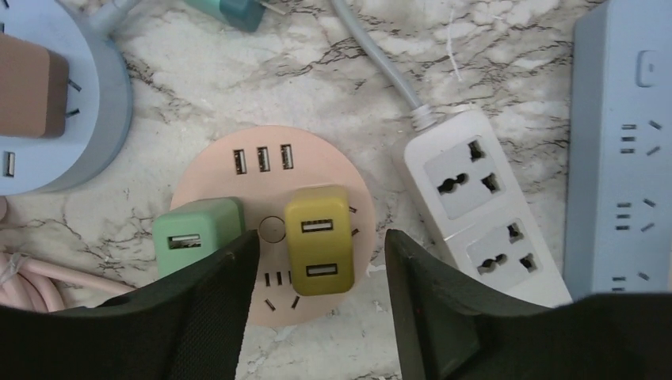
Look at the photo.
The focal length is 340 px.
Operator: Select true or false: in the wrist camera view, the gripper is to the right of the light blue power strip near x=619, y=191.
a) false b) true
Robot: a
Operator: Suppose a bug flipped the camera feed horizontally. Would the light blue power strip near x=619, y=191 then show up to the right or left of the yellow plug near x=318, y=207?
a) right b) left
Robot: b
